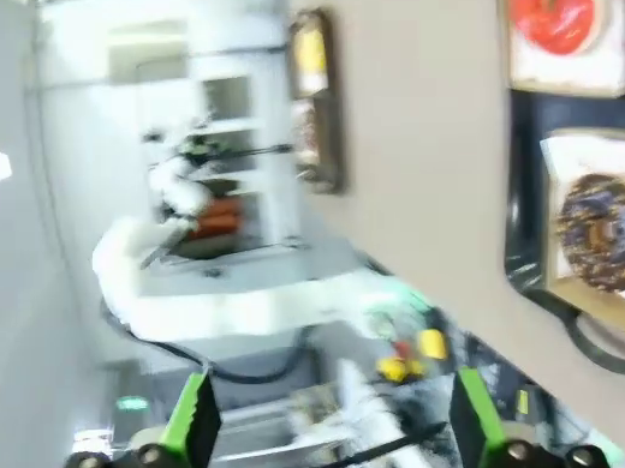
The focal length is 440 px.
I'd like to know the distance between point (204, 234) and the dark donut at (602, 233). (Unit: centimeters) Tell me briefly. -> About 396 centimeters apart.
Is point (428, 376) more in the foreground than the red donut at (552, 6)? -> No
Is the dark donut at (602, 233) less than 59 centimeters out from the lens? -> Yes
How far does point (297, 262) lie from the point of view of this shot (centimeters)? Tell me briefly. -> Roughly 455 centimeters.
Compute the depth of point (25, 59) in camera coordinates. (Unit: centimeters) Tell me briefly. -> Roughly 300 centimeters.
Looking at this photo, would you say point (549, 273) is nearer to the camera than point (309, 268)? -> Yes
